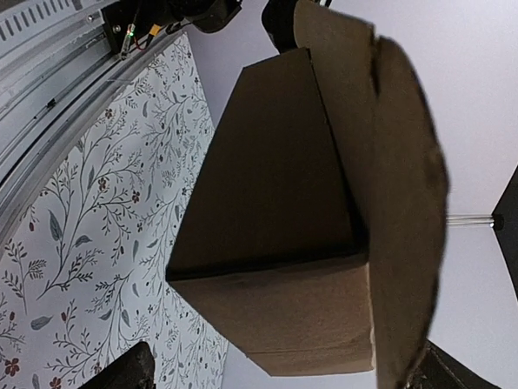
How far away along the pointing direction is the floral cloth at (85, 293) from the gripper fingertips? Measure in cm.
16
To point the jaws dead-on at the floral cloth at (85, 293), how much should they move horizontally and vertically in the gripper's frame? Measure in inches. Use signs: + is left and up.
9, -5
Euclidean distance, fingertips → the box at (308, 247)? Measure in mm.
52
